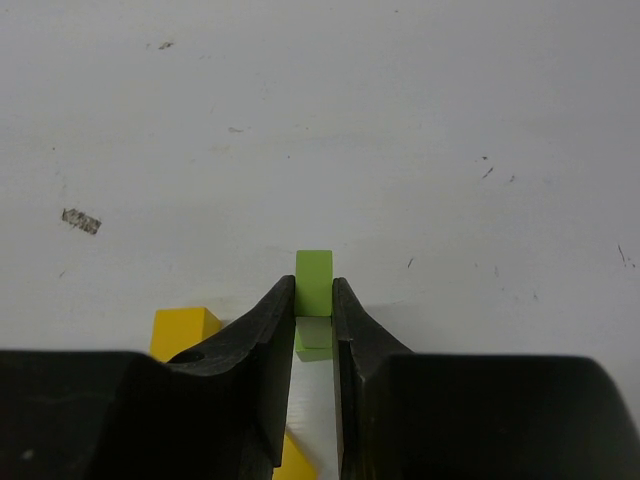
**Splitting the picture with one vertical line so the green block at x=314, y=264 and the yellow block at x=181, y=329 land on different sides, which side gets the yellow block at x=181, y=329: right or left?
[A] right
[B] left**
[B]

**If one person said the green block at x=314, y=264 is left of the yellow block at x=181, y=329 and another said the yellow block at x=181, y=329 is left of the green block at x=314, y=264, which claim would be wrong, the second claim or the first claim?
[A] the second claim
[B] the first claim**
[B]

